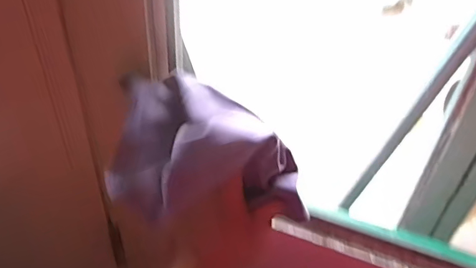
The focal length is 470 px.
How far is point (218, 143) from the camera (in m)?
0.353
